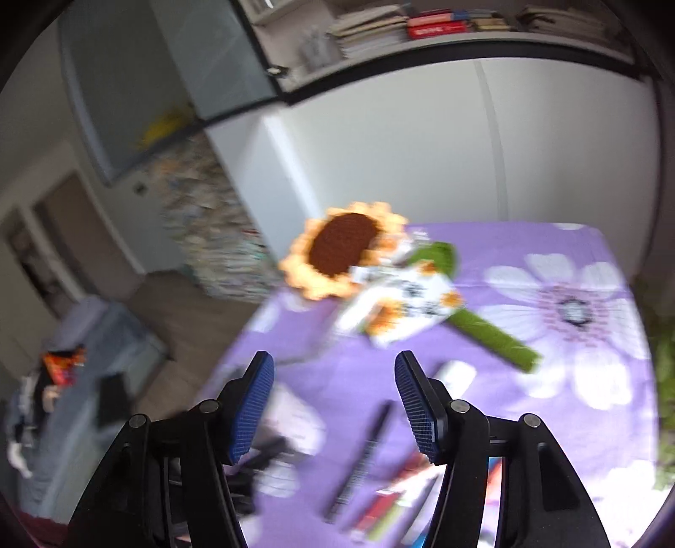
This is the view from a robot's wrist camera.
Operator: How far away from the viewer does the spot at (x=424, y=251) sit? Answer in a sentence.
Robot: I'd estimate 34.1 cm.
Operator: delta depth the spot at (x=446, y=124) vs the spot at (x=305, y=421)? Tell me briefly.
Robot: Approximately 22.3 cm.
Operator: I'm wondering how far the spot at (x=244, y=250) is from the spot at (x=395, y=294). Tell me briefly.
Robot: Roughly 99.1 cm in a straight line.
Operator: what's the real distance the spot at (x=446, y=124) to the spot at (x=236, y=361)
Tell me briefly.
Robot: Roughly 63.2 cm in a straight line.
